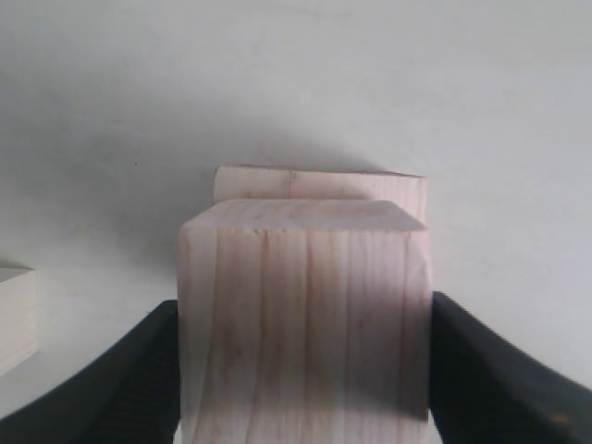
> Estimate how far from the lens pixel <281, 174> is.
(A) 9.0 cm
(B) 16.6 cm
(B) 16.6 cm
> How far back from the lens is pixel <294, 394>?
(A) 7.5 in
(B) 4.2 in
(B) 4.2 in
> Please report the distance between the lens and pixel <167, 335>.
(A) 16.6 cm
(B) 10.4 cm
(B) 10.4 cm
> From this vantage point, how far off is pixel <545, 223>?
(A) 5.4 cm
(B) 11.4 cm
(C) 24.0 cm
(C) 24.0 cm
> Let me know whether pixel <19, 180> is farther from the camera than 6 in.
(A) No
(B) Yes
(B) Yes
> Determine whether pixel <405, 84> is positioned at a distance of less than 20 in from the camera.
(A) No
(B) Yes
(B) Yes
